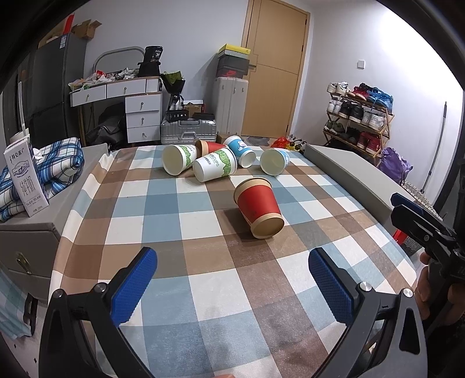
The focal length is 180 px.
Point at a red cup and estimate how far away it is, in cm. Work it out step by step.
Location: (254, 196)
Endpoints: (247, 179), (268, 237)
Size in pixels = sqrt((268 - 247)^2 + (237 - 179)^2) = 62 px
True size ≈ 10.2 cm
Distance = focal length * true size / size in pixels = 180 * 10.2 / 62 = 29.6 cm
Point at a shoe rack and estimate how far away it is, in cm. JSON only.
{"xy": [375, 159], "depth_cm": 109.9}
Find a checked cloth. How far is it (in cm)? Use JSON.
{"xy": [233, 302], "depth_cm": 18.7}
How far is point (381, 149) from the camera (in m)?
1.05
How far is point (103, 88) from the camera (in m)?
1.05
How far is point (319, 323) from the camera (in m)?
0.17
